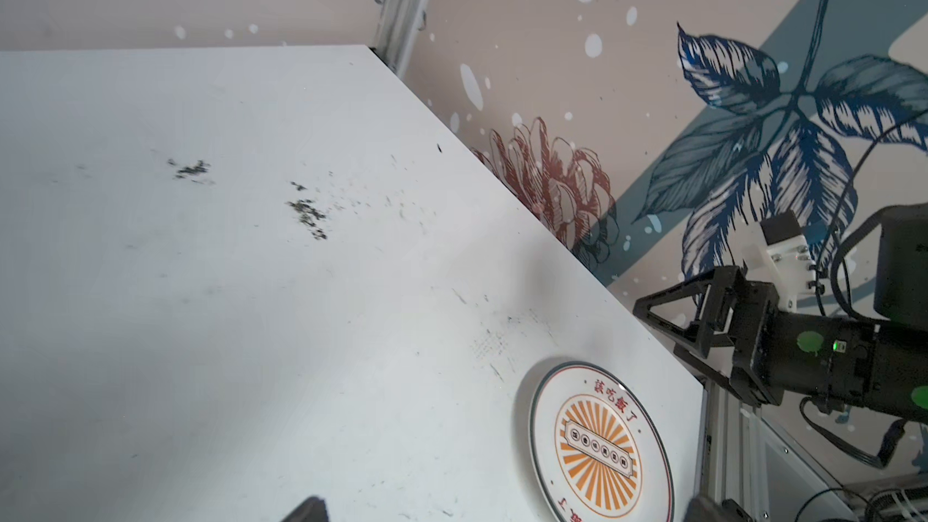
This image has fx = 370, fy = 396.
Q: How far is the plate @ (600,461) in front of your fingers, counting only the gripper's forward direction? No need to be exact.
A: 202 mm.
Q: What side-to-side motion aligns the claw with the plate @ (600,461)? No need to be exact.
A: 99 mm right.
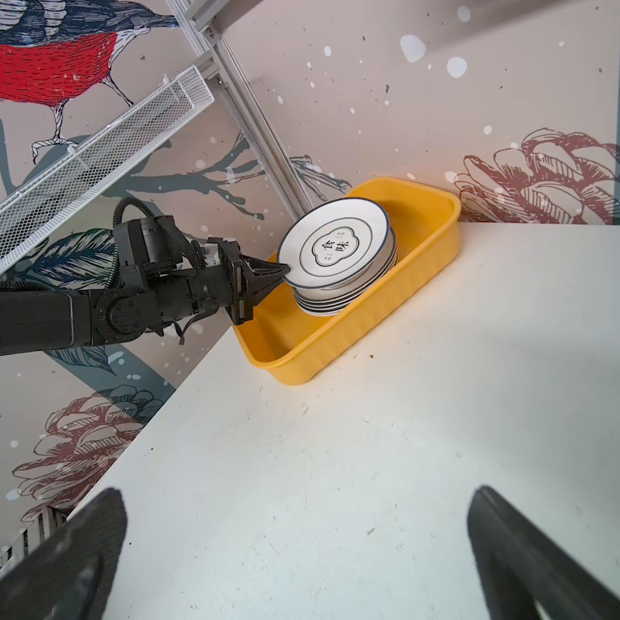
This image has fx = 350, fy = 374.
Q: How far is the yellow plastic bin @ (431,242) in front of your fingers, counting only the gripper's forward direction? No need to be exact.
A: 362 mm.
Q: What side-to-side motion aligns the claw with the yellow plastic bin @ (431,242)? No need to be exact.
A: 174 mm right.
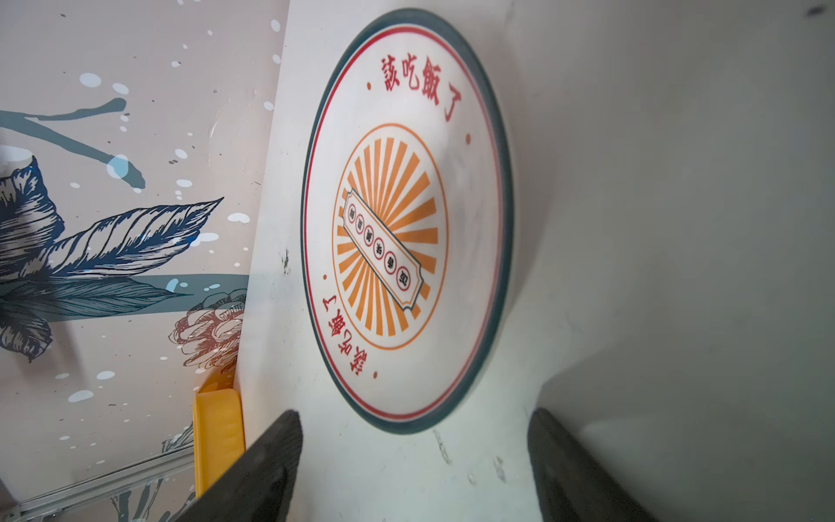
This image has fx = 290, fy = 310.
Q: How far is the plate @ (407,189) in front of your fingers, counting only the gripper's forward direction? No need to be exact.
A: 77 mm.
